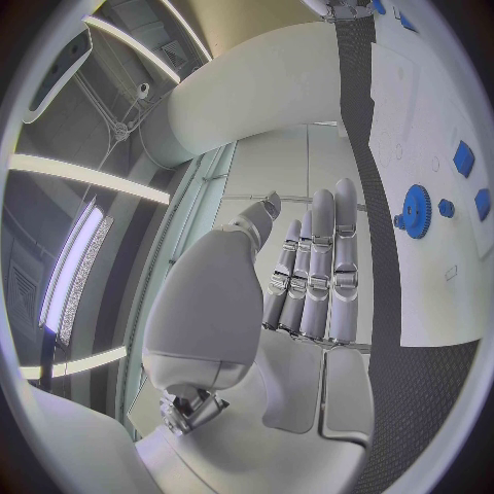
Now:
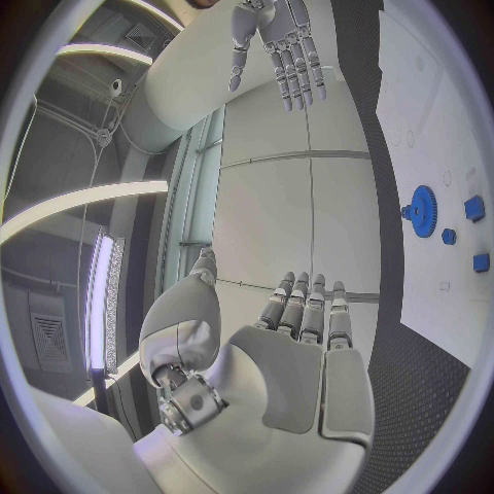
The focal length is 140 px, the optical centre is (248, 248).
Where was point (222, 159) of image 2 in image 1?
[225, 191]
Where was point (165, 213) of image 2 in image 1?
[161, 226]
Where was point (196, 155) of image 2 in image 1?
[201, 182]
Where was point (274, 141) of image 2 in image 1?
[275, 183]
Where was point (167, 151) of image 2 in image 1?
[175, 169]
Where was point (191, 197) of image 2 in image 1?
[190, 219]
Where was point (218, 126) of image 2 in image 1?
[227, 161]
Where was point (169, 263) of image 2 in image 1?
[154, 276]
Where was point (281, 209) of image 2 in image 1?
[274, 247]
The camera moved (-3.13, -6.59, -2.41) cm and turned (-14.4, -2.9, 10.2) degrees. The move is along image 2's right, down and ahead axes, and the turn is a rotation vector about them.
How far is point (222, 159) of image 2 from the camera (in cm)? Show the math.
In image 1: (225, 191)
Lens distortion: too large to triangulate
Estimated depth ≈ 134.8 cm
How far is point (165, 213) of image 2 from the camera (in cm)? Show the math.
In image 1: (161, 226)
Lens distortion: too large to triangulate
Estimated depth ≈ 148.3 cm
